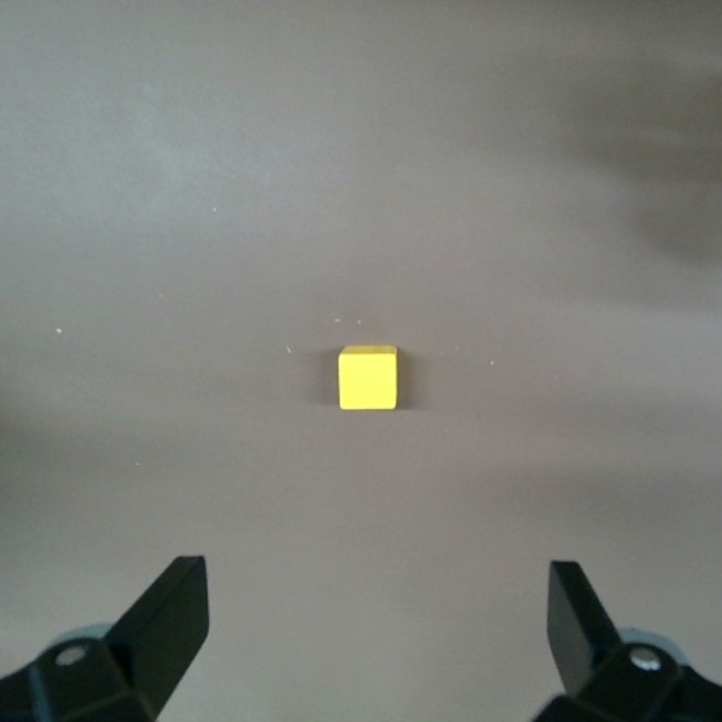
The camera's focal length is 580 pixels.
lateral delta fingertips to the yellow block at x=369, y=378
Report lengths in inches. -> Left: 1.2 inches.
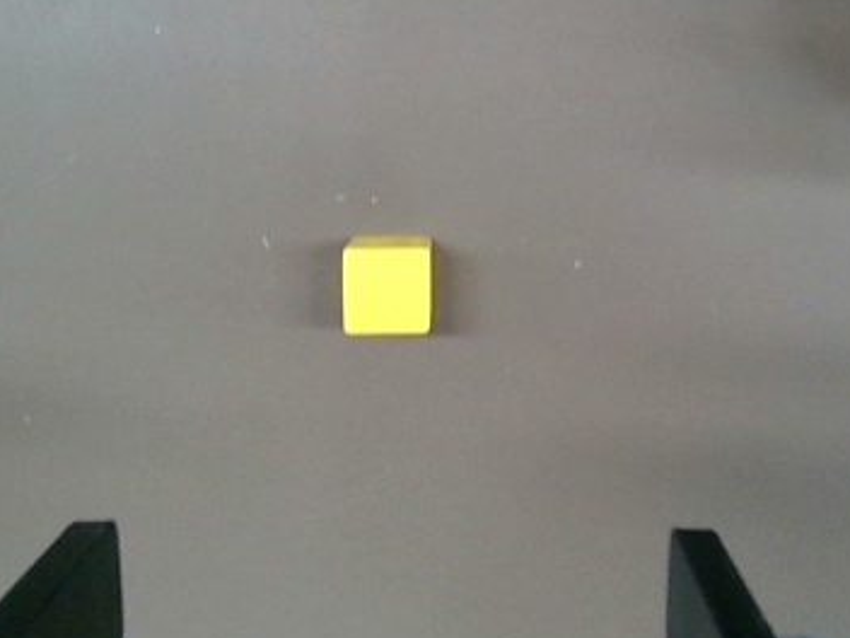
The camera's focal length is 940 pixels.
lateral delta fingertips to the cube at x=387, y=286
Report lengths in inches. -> Left: 1.2 inches.
